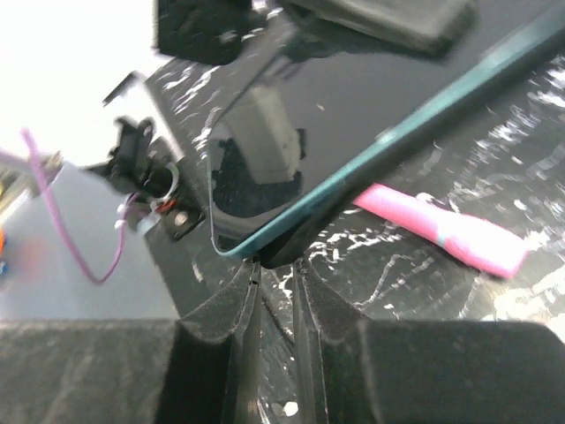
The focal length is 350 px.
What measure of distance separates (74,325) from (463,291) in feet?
1.223

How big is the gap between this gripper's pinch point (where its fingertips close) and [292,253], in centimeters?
2.4

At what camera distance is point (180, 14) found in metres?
0.212

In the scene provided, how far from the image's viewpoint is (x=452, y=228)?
326mm

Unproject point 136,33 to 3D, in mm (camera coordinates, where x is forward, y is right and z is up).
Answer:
(656, -281, 349)

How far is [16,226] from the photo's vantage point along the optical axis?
0.739 m

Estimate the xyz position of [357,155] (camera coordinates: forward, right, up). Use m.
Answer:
(0.088, 0.019, 0.015)

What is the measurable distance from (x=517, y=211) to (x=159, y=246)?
0.472 m

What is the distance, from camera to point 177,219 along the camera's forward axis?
53.1 cm

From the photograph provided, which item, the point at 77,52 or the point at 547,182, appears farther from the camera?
the point at 77,52

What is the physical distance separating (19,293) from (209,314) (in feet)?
2.523

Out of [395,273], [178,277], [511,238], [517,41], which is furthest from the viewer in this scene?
[178,277]

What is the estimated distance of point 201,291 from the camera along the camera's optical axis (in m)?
0.478

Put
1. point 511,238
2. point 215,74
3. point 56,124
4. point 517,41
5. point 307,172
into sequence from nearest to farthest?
point 517,41 → point 307,172 → point 511,238 → point 215,74 → point 56,124

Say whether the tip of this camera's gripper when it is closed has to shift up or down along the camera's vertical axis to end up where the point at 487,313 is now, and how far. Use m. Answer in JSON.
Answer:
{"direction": "down", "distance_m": 0.073}

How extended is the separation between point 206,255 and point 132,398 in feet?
1.564

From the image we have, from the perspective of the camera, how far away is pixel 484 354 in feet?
0.106

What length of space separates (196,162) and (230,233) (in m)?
0.465

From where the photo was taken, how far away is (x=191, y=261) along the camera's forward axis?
1.646ft

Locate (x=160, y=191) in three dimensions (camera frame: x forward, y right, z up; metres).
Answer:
(0.529, -0.188, 0.037)

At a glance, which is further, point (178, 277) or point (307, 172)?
point (178, 277)

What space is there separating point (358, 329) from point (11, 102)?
81.0 centimetres

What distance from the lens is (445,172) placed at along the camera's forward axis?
1.257 feet

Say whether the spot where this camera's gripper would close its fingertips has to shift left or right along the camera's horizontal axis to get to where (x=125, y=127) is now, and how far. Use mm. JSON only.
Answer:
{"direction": "left", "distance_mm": 201}

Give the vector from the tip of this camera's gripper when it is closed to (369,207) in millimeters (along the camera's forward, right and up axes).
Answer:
(239, 98, 29)

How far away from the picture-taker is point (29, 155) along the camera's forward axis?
71.1 cm

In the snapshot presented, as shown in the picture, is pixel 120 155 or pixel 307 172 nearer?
pixel 307 172
